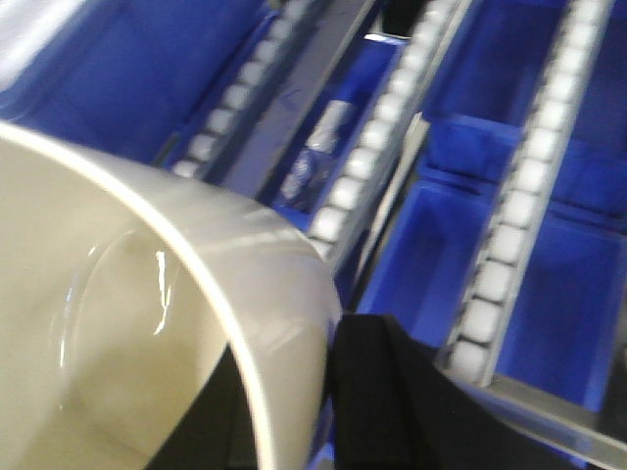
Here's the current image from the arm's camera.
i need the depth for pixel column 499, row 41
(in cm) roughly 99.2 cm
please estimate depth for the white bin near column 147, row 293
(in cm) roughly 16.4 cm
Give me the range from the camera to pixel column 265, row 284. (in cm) roughly 9.1 cm
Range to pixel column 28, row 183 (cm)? roughly 13.0 cm
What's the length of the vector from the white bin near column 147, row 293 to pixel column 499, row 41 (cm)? roughly 100.9 cm
